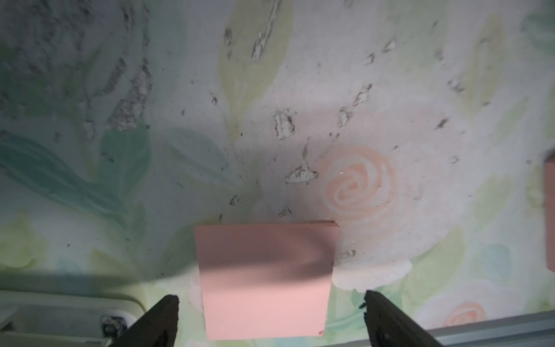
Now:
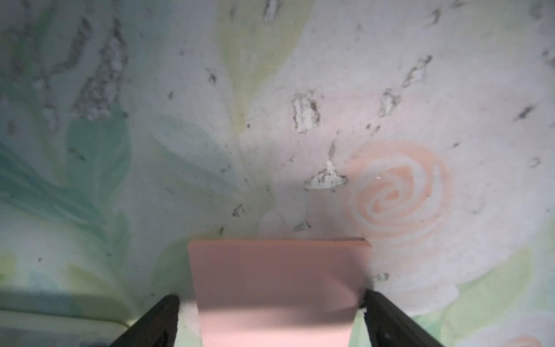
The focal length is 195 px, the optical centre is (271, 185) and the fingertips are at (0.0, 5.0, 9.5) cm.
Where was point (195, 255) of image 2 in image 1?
[199, 238]
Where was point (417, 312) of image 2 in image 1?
[381, 283]
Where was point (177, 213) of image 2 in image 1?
[186, 203]
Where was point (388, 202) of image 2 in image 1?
[349, 192]
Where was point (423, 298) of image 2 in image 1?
[384, 271]
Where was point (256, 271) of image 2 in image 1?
[249, 250]
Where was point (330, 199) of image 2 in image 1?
[305, 189]
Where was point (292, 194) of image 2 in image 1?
[276, 186]
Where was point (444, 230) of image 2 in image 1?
[395, 213]
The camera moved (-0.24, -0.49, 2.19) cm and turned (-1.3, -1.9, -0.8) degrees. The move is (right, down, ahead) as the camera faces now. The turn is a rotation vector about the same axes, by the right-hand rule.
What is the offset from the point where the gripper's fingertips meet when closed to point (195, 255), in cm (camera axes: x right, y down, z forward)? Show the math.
In image 1: (199, 238)
Lens distortion: small
Corrected for the turn = (199, 238) rotated by (1.3, 1.9, 0.8) degrees = (206, 232)
Shift in y = 232 - 255 = -23 px
Pixels from centre = 232 - 185 = 47 px
Depth = (focal length · move down - pixels from centre · move ahead) / shift = (195 · (-0.49) - 47 · 2.19) / (-23) = (-95.55 - 102.93) / (-23) = -198.48 / (-23) = 8.6 cm
Right of the camera ≈ -3.3 cm
Down from the camera ≈ 2.9 cm
From the fingertips = (right, down, depth) - fingertips = (-3.3, 2.9, 8.6) - (0.0, 5.0, 9.5) = (-3.3, -2.1, -0.9) cm
Between the fingers? no
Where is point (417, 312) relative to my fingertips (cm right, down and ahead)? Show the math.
In image 1: (381, 283)
Lens distortion: small
Corrected for the turn = (381, 283) rotated by (1.3, 1.9, 0.8) degrees = (387, 281)
Shift in y = 281 - 312 = -31 px
Pixels from centre = 281 - 185 = 96 px
Depth = (focal length · move down - pixels from centre · move ahead) / shift = (195 · (-0.49) - 96 · 2.19) / (-31) = (-95.55 - 210.24) / (-31) = -305.79 / (-31) = 9.9 cm
Right of the camera ≈ 7.5 cm
Down from the camera ≈ 6.0 cm
From the fingertips = (right, down, depth) - fingertips = (7.5, 6.0, 9.9) - (0.0, 5.0, 9.5) = (7.5, 1.0, 0.4) cm
Between the fingers? no
